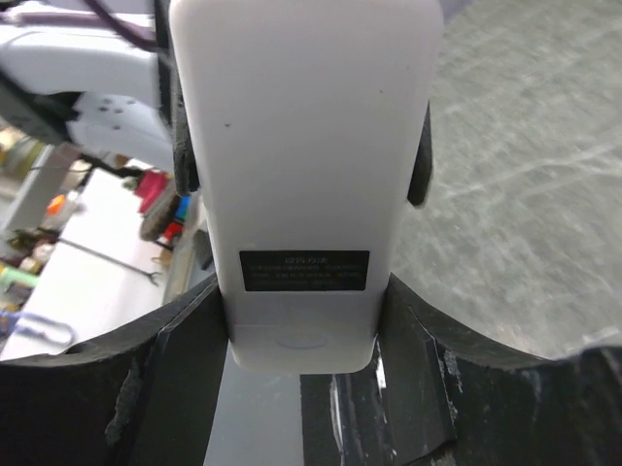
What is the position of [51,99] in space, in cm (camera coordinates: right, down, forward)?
(-25.6, -12.7, 36.4)

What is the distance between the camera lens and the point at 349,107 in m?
0.08

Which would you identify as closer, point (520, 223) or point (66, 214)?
point (520, 223)

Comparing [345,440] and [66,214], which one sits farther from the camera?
[66,214]

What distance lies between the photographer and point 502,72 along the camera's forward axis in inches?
17.75

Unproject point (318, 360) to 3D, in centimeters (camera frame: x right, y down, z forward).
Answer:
(0.0, 4.7, 13.8)

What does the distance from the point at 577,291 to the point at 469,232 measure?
0.374ft

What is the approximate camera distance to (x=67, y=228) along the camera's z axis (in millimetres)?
2386

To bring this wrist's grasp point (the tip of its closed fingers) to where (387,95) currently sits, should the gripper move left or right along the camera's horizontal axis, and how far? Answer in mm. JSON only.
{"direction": "right", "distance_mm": 20}

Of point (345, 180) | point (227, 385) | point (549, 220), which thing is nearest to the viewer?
point (345, 180)

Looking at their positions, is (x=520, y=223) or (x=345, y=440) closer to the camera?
(x=520, y=223)

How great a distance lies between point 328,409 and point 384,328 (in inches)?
12.60

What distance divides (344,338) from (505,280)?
256 mm

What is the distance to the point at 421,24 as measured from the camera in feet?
0.24

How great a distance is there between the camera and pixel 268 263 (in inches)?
4.23

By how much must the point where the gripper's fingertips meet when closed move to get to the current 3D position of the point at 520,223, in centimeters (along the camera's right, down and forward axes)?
(19.0, -2.5, 19.8)

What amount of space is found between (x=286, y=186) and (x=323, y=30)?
0.04 meters

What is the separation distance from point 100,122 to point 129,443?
398 mm

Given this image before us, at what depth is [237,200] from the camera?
0.10 meters

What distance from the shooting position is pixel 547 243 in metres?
0.32

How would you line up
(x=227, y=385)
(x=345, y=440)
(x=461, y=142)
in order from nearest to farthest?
1. (x=345, y=440)
2. (x=461, y=142)
3. (x=227, y=385)

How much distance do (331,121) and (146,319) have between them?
66 mm

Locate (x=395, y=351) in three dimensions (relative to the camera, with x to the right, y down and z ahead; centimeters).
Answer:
(2.2, 3.5, 11.0)

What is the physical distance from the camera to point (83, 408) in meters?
0.06

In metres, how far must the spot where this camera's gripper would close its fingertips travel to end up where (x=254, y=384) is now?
0.42

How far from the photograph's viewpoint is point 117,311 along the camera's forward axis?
7.663 ft

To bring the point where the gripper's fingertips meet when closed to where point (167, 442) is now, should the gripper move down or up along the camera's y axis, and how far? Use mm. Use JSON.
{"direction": "down", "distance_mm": 28}
